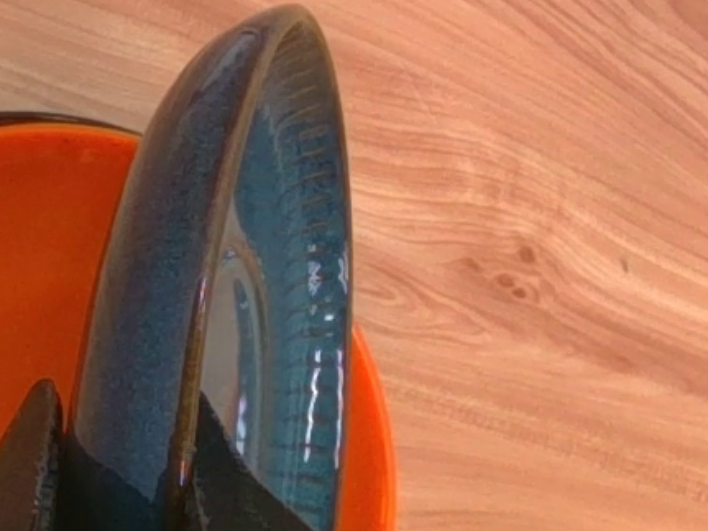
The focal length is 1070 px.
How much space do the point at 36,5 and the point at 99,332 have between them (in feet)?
0.575

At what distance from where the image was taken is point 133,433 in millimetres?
103

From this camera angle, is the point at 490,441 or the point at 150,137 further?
the point at 490,441

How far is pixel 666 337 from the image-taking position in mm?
339

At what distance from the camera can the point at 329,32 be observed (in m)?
0.299

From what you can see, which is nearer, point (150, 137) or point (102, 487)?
point (102, 487)

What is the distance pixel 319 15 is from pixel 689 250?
136 mm

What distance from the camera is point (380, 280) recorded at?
0.967 ft

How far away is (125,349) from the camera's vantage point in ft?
0.348

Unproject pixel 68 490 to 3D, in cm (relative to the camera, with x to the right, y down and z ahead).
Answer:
(-2.9, 2.3, 10.3)

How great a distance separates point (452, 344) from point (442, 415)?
20 mm

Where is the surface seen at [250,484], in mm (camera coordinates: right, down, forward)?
(-11, 22, 106)

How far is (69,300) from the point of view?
0.745 ft

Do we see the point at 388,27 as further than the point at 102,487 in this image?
Yes

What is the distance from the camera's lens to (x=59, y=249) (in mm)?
226

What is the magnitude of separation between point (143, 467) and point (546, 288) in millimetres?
230

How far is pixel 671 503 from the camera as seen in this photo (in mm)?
330

